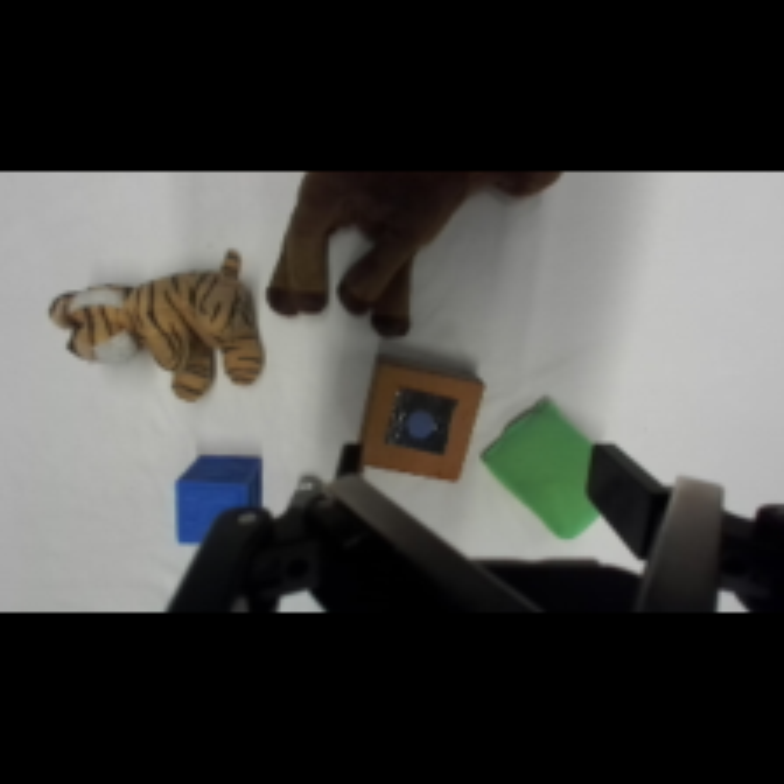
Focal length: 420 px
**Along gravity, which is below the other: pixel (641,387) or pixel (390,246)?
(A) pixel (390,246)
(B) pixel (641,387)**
B

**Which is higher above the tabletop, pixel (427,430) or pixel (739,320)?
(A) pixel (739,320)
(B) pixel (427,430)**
B

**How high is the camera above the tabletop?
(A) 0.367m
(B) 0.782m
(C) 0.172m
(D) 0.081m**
A

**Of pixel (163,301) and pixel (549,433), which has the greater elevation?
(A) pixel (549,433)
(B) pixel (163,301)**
B

